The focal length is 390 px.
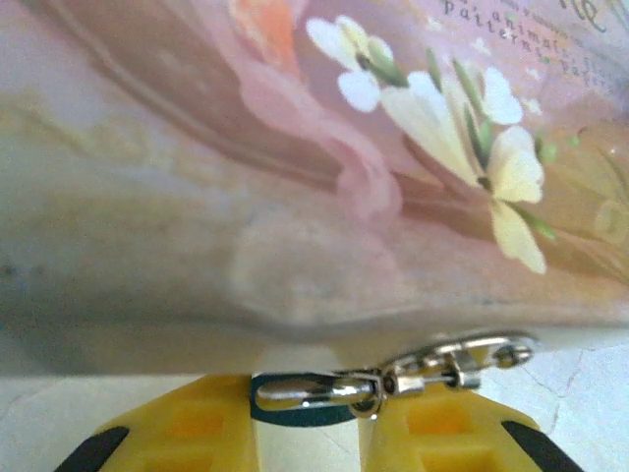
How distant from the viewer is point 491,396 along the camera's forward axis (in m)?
0.150

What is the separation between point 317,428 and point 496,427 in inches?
2.53

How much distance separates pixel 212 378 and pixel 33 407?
0.136 ft

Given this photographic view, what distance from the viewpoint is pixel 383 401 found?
67 mm

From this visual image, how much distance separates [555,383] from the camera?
0.562 feet

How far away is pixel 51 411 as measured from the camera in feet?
0.280

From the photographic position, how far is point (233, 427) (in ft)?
0.207

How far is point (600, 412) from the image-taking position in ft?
0.589

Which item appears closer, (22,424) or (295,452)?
(22,424)

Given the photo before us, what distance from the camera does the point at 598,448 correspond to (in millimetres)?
170

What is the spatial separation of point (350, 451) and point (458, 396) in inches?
2.34

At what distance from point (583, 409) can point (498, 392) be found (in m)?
0.057

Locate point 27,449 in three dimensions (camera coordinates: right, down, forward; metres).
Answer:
(-0.060, 0.045, 0.082)

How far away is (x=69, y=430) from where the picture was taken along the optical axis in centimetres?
8.6

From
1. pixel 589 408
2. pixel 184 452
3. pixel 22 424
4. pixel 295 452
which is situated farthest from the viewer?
pixel 589 408

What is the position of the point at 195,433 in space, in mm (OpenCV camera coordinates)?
(-21, 36, 71)

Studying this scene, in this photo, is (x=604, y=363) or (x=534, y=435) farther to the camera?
(x=604, y=363)
